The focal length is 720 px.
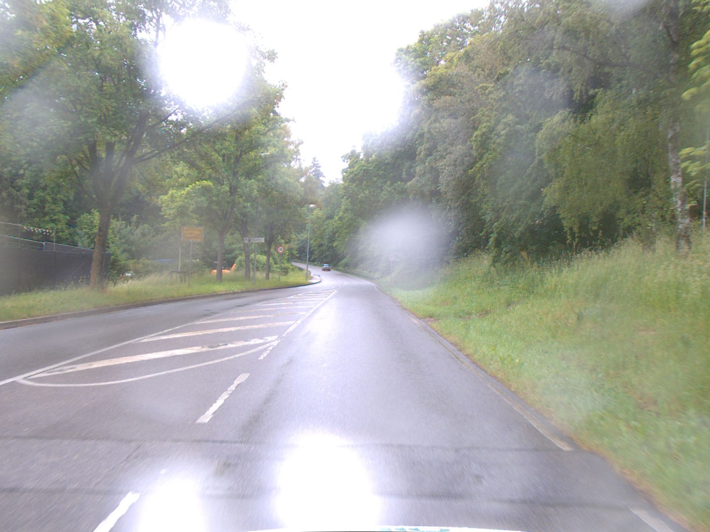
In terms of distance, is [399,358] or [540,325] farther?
[540,325]

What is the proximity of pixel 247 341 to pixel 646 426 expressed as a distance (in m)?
8.41

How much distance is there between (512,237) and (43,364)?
19.2m

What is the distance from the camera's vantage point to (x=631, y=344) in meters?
11.7

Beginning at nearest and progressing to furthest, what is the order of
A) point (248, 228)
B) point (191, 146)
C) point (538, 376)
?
point (538, 376) < point (191, 146) < point (248, 228)

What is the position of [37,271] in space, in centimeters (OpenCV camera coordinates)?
(-1369, 23, 3088)

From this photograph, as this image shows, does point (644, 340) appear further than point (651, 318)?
No

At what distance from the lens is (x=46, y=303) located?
1958cm

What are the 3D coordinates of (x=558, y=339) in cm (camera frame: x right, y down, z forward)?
(406, 139, 1427)

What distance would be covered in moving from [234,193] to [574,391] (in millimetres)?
39071

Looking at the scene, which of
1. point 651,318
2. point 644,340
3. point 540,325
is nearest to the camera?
point 644,340

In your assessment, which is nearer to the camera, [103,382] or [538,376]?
[103,382]

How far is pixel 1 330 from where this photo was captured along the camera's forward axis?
1526 cm

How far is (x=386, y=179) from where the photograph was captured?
182ft

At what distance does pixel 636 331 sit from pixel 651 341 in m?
1.02

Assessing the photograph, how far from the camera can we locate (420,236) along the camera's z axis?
69825 mm

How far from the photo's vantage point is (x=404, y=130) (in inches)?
2294

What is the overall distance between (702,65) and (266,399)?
6.78 metres

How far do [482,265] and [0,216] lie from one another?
57.3 metres

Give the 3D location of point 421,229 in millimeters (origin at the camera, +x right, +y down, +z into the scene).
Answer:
(6572, -3422, 70962)

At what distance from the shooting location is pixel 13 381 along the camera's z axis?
29.0 feet

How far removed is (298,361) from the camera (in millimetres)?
11157

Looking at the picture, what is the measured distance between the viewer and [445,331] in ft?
54.7
